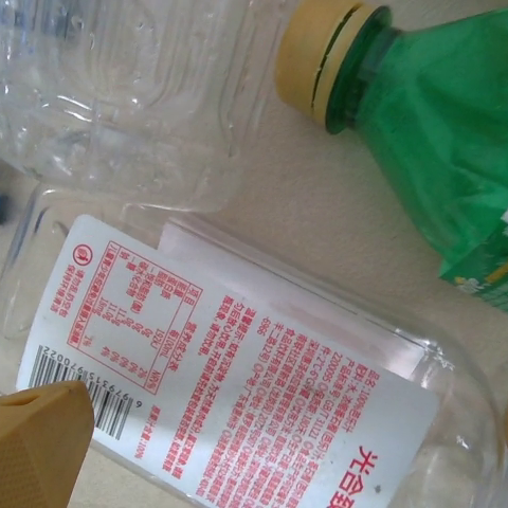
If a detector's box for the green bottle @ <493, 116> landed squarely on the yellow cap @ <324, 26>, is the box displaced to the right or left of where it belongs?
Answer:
left
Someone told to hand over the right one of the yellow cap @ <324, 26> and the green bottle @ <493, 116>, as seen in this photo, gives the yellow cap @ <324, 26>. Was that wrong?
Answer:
yes
